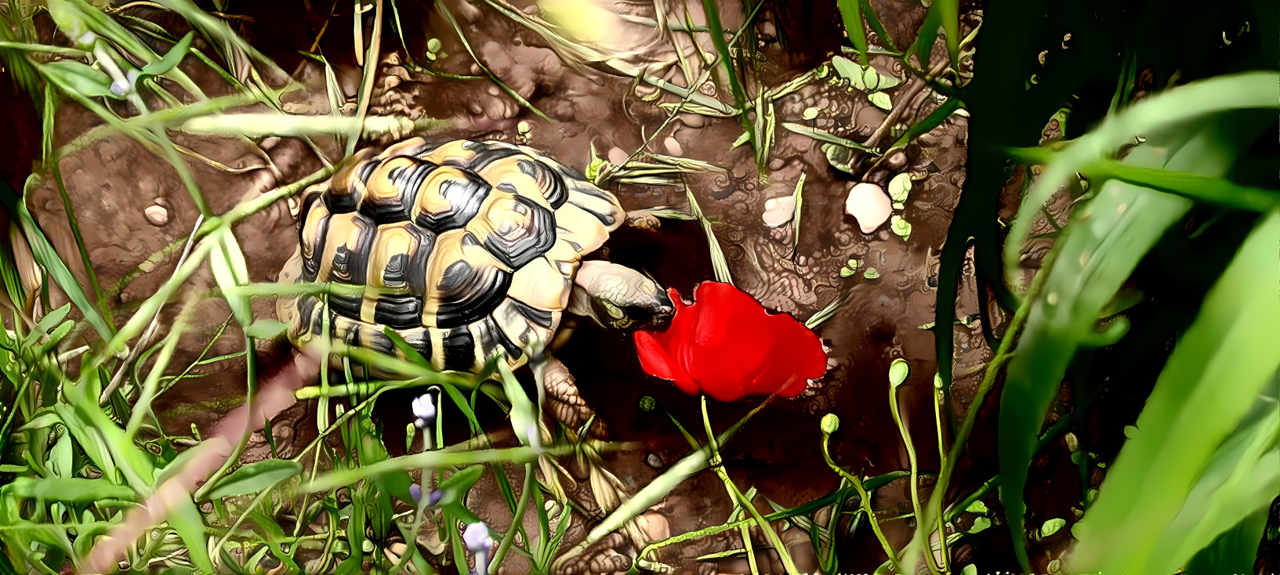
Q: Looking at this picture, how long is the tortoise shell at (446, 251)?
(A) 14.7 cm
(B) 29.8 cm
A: (A)
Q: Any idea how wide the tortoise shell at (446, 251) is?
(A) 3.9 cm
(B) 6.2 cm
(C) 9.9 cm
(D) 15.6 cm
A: (C)
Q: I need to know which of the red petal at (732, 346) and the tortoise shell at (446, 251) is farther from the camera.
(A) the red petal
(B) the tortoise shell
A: (B)
